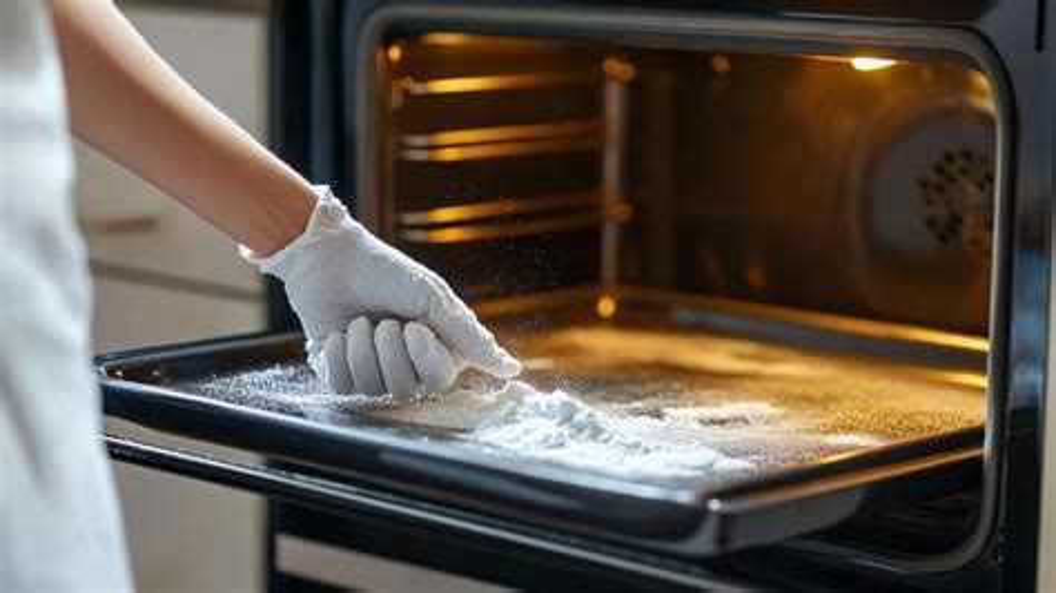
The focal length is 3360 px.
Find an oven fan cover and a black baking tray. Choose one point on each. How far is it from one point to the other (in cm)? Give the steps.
Oven fan cover: at (925, 210), depth: about 261.1 cm
Black baking tray: at (600, 498), depth: about 190.1 cm
Offset across the image: about 32.4 cm
Depth offset = 261.1 - 190.1 = 71.0 cm
Distance = sqrt(offset across the image^2 + depth offset^2) = sqrt(32.4^2 + 71.0^2) = 78.0 cm
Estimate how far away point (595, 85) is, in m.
2.83
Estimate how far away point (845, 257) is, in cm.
267.6
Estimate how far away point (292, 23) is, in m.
2.58
